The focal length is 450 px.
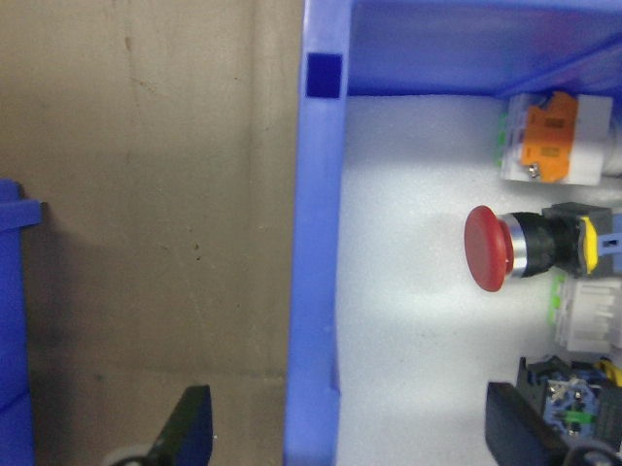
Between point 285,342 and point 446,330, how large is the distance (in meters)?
0.089

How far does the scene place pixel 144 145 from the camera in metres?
0.240

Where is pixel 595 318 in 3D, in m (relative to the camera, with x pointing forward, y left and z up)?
(0.212, -0.132, -0.041)

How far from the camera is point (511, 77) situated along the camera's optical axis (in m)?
0.183

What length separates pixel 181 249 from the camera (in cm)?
24.7

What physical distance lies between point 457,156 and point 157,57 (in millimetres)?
162

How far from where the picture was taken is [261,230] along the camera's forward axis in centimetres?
24.4

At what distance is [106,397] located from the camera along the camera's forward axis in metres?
0.262

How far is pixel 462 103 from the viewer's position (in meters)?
0.223

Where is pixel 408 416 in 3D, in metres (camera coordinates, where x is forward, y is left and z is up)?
(0.251, -0.052, -0.103)

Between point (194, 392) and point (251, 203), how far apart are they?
123 millimetres

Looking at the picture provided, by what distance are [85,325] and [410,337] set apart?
0.601 feet

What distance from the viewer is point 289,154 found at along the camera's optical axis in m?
0.238

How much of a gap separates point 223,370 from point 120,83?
16.6cm

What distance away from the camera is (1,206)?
0.697 ft

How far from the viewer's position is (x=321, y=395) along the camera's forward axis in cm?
11.8

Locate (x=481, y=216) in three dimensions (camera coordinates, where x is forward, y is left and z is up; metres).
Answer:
(0.213, -0.079, 0.008)
